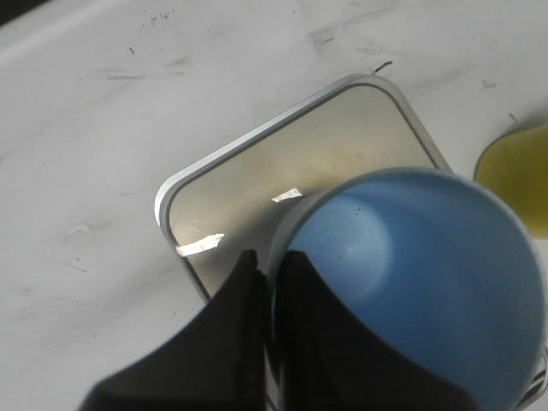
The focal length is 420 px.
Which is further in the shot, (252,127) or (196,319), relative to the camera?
(252,127)

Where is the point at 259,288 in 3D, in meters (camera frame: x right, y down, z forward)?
(-0.004, 0.025, 0.101)

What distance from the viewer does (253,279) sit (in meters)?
0.103

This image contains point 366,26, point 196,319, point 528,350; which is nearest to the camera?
point 196,319

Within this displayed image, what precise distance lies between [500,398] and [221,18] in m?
0.232

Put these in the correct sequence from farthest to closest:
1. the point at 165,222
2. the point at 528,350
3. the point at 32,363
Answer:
the point at 32,363 > the point at 165,222 > the point at 528,350

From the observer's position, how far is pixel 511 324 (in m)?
0.134

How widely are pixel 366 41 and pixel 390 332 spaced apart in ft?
0.576

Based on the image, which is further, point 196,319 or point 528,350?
point 528,350

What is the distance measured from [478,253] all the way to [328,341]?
0.326ft

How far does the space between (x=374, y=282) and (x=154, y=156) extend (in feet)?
0.464

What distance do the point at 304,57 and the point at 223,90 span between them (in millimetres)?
53

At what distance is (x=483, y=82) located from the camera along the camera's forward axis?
26.4 cm

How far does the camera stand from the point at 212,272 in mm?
204

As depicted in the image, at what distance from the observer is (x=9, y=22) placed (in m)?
0.247

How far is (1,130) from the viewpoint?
0.786ft

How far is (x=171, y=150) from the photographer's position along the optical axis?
24.4 cm

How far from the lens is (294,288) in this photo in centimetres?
9.7

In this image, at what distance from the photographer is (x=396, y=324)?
6.50 inches

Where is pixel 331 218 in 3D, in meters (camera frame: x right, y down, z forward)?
(0.025, 0.014, 0.182)

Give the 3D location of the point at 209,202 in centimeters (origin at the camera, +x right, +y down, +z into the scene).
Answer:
(-3.2, 0.8, 20.5)

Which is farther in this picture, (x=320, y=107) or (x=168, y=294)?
(x=168, y=294)

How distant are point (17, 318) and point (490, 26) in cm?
32.9
